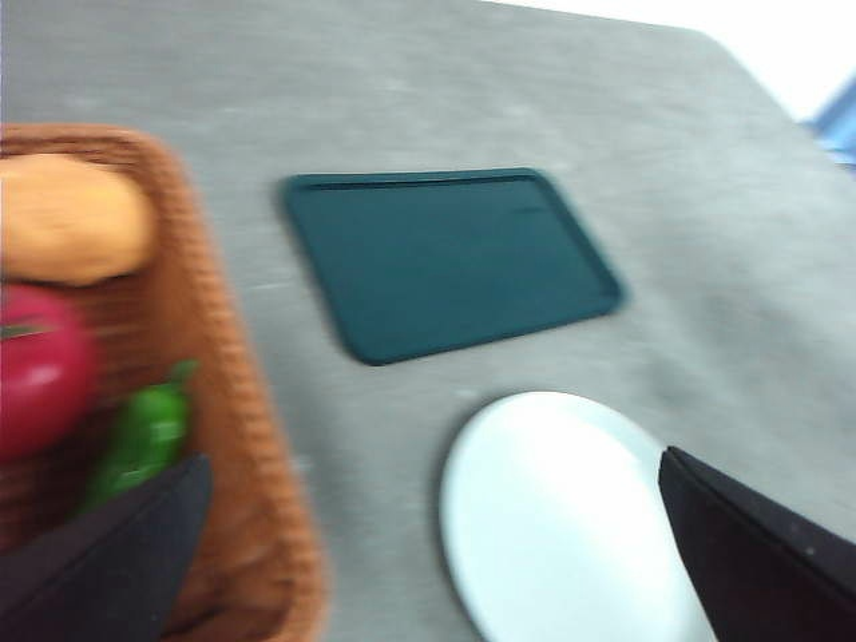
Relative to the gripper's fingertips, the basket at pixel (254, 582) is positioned 82 mm left, 131 mm down and 107 mm forward.
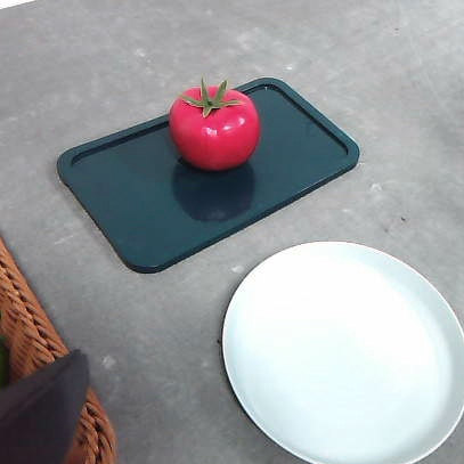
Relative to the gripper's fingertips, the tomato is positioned 63 mm left, 7 mm up and 369 mm forward.
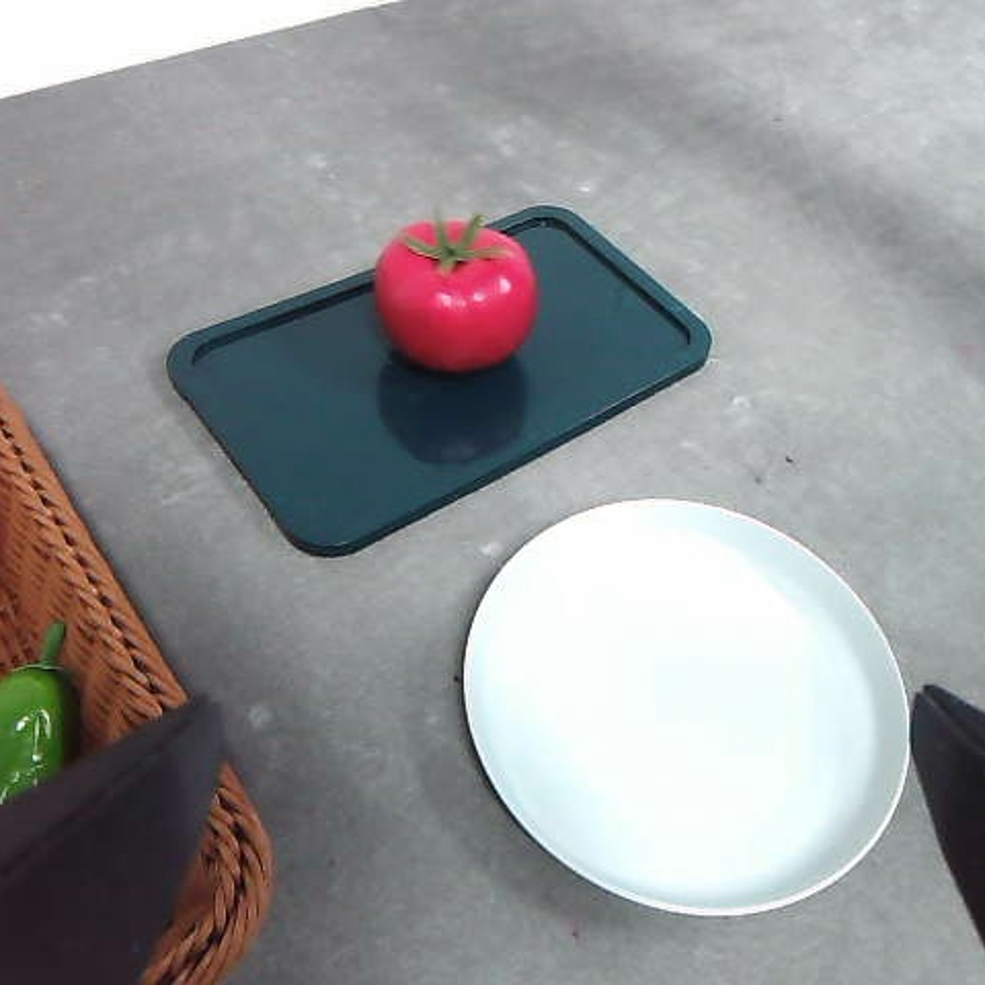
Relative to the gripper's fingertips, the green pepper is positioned 188 mm left, 120 mm down and 166 mm forward.
